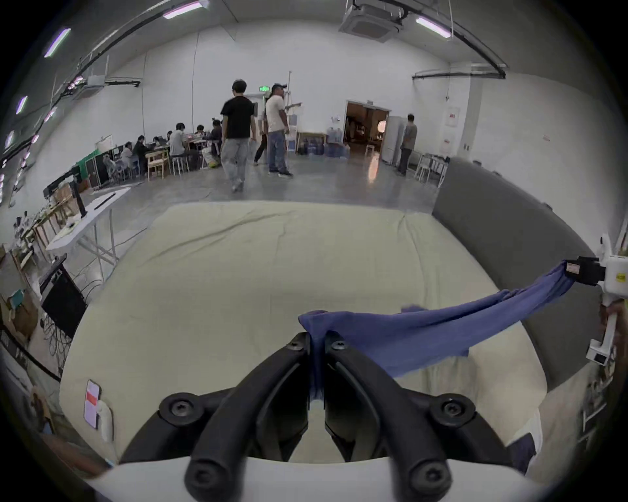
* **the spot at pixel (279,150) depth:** 3.1m
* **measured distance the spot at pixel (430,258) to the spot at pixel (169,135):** 7.0m
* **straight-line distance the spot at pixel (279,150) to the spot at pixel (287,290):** 3.2m
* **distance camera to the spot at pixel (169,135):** 3.9m
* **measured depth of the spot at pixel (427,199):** 3.4m
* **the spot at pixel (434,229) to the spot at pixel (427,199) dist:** 3.0m
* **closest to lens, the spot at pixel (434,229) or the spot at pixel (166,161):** The spot at pixel (434,229)
